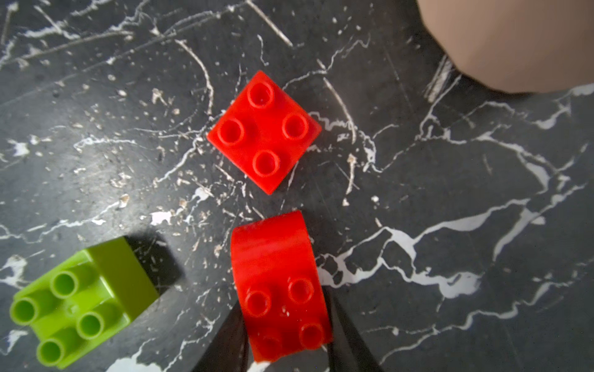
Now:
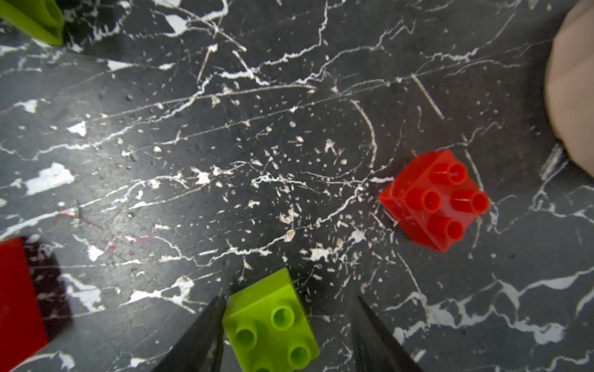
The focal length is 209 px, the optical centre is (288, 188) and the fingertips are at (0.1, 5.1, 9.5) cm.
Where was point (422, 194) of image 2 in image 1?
[219, 125]
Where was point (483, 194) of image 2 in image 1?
[300, 116]
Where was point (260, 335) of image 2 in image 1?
[47, 306]
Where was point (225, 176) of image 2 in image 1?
[45, 144]
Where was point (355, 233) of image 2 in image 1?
[200, 190]
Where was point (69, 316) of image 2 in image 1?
out of view
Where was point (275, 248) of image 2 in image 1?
[110, 216]
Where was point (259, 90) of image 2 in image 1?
[69, 46]
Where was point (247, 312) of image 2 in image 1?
[39, 283]
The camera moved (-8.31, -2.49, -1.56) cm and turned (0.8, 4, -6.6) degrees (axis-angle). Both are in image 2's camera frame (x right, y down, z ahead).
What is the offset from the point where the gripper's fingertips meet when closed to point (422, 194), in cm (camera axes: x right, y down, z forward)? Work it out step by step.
In image 1: (219, 125)
Lens distortion: small
Without the rotation = (219, 125) rotated by (-0.8, -4, 6.6) degrees = (211, 118)
Shift in x = 211 - 422 = -211 px
Pixels from centre = 211 - 288 = -77 px
Depth = (focal length · move right - pixels from centre · move ahead) / shift = (209 · (-8.31) - (-77) · (-1.56)) / (-211) = (-1736.79 - 120.12) / (-211) = -1856.91 / (-211) = 8.8 cm
Right of the camera = (x - centre x) · depth / focal length = (422 - 288) · 8.8 / 209 = 5.6 cm
Down from the camera = (y - centre y) · depth / focal length = (194 - 188) · 8.8 / 209 = 0.3 cm
Offset = (right, down, depth) - fingertips = (5.6, 0.3, 8.8) - (0.1, 5.1, 9.5) = (5.5, -4.8, -0.7) cm
Would closing now pinch that exact spot? no
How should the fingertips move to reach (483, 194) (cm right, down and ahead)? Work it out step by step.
In image 1: (300, 116)
Lens distortion: small
Without the rotation = (300, 116) rotated by (-0.8, -4, 6.6) degrees = (293, 120)
Shift in x = 293 - 483 = -190 px
Pixels from centre = 293 - 288 = 5 px
Depth = (focal length · move right - pixels from centre · move ahead) / shift = (209 · (-8.31) - 5 · (-1.56)) / (-190) = (-1736.79 - (-7.8)) / (-190) = -1728.99 / (-190) = 9.1 cm
Right of the camera = (x - centre x) · depth / focal length = (483 - 288) · 9.1 / 209 = 8.5 cm
Down from the camera = (y - centre y) · depth / focal length = (194 - 188) · 9.1 / 209 = 0.3 cm
Offset = (right, down, depth) - fingertips = (8.5, 0.3, 9.1) - (0.1, 5.1, 9.5) = (8.4, -4.8, -0.4) cm
Would closing now pinch that exact spot? no
